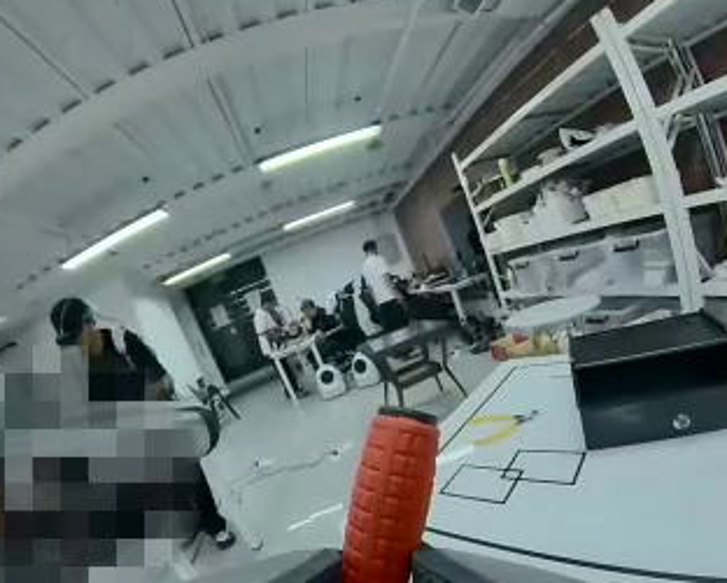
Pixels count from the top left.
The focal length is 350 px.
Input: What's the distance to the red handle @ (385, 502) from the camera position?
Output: about 0.09 meters
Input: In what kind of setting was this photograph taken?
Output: An indoor workshop or laboratory.
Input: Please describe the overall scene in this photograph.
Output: The photograph shows a tilted view of a bright indoor workspace with a white table in the foreground, on which there are a black box, a yellow-handled tool and black line markings. A red, textured cylindrical object is held upright at the bottom of the view. In the background, several people are near tables, and white shelving holding containers stands on the right.
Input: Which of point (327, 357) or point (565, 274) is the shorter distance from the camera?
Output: point (565, 274)
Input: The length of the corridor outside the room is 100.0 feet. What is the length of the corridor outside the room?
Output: The corridor outside the room is 100.0 feet long.
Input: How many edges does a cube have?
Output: Twelve edges.
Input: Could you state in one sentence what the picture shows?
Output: The picture shows a gripper's view of a red textured object beside a white work table, with people and storage shelves in the room beyond.
